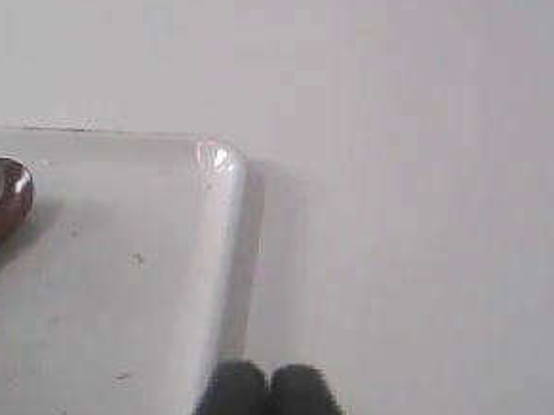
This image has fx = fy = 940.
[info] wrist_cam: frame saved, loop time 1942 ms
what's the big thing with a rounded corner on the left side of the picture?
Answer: a white tray
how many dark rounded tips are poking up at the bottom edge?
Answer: two
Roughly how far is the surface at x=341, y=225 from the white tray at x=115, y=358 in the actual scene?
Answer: around 127 mm
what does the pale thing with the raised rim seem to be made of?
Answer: something hard and glossy, like enamel or plastic
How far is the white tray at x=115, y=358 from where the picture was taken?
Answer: around 363 mm
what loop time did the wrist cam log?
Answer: 1942 ms
